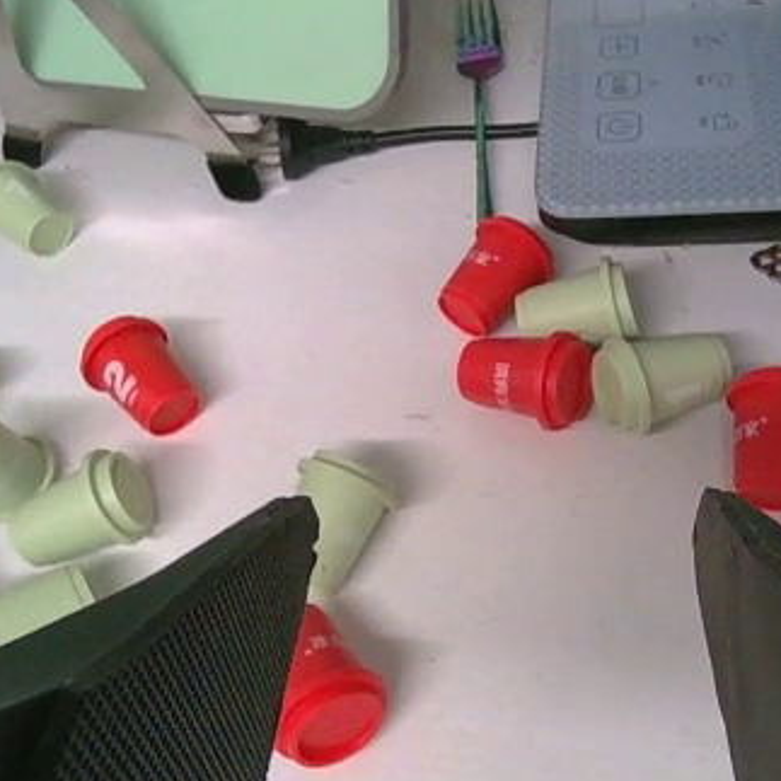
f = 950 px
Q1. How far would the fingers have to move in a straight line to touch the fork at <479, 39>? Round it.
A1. 16in

